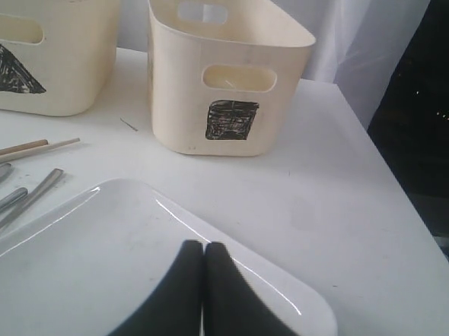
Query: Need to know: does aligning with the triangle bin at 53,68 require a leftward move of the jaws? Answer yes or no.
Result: yes
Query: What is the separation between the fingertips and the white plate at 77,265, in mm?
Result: 196 millimetres
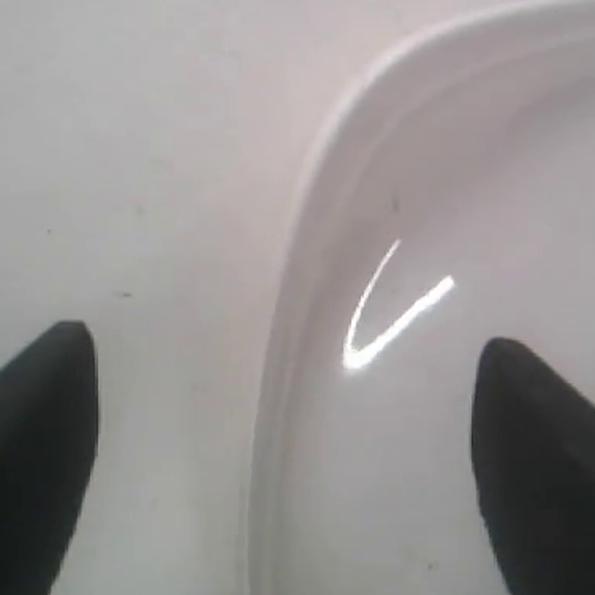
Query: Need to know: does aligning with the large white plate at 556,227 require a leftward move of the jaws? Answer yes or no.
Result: no
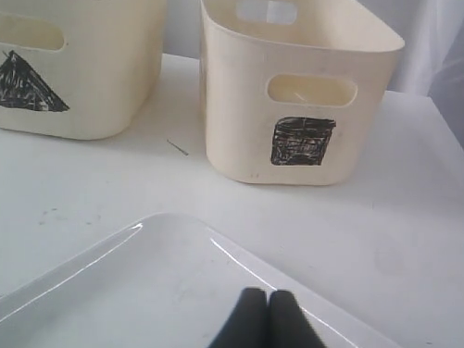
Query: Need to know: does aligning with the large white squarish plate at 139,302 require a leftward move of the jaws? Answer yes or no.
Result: yes
